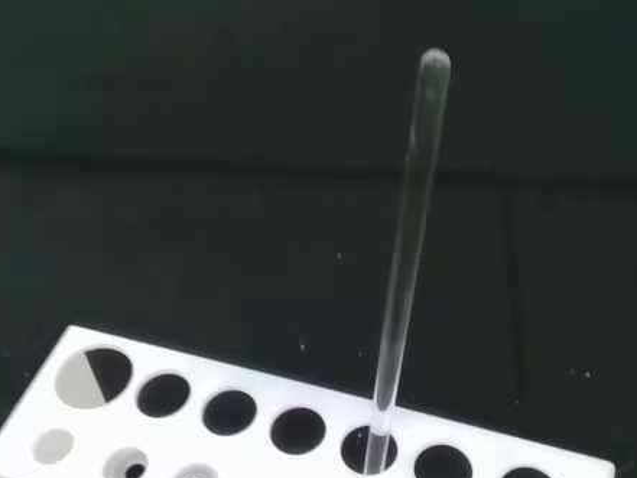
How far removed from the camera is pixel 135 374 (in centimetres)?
36.0

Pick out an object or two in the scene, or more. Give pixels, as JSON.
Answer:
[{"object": "glass rod", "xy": [405, 272]}]

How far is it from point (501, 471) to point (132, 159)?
35.0 cm

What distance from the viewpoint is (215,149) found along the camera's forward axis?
23.08 inches

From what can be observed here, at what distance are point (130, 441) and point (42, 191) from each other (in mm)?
271

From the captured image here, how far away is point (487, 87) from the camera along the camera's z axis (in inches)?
24.33

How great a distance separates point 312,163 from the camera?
57.3 cm

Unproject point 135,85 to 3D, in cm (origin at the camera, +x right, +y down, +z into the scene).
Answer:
(-13.1, -11.0, 63.6)

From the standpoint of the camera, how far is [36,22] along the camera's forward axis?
69.5cm

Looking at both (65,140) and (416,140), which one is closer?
(416,140)

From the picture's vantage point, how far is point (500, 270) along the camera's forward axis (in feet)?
1.656

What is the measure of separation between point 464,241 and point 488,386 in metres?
0.101

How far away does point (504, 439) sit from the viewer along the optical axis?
33.1 centimetres

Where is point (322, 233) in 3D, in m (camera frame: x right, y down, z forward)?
(0.003, -0.003, 0.531)

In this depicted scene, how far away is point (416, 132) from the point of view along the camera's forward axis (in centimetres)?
24.3

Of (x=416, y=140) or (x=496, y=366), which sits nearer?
(x=416, y=140)

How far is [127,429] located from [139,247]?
0.201 m

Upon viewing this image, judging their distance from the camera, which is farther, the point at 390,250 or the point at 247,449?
the point at 390,250
